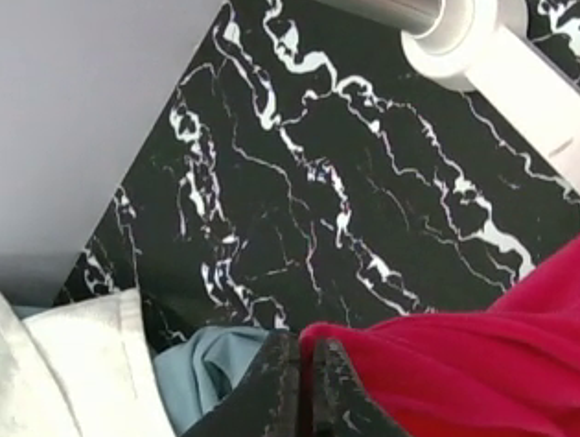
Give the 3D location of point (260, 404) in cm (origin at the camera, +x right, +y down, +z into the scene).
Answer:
(-0.4, 2.7, 10.2)

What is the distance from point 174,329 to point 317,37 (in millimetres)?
229

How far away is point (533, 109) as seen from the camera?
31.5 centimetres

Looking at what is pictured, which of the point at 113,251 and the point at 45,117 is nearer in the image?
the point at 45,117

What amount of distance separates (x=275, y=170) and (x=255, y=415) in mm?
369

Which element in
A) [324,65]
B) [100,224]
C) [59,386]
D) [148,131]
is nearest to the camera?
[324,65]

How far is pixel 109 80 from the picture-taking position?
0.520 meters

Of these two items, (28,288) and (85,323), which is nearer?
(85,323)

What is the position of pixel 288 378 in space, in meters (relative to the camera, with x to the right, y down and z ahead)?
(0.000, 0.026, 0.116)

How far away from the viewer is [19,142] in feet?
1.706

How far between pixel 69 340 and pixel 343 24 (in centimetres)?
29.5

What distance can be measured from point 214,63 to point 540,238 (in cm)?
28.2

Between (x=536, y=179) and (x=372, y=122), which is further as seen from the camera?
(x=372, y=122)

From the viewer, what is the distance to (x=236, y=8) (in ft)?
1.665

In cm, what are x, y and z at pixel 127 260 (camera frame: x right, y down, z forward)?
(-12.8, 3.4, 57.6)

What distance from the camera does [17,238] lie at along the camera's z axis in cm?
58.3

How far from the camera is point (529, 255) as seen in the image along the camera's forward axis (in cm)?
32.9

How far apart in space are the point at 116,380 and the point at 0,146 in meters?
0.183

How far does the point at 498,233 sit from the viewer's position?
1.124 ft

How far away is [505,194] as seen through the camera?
34.2cm

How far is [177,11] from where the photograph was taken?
1.665 feet

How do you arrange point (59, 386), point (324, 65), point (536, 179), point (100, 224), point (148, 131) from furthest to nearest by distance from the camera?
point (100, 224), point (148, 131), point (59, 386), point (324, 65), point (536, 179)

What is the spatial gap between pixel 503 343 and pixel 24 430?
384 millimetres
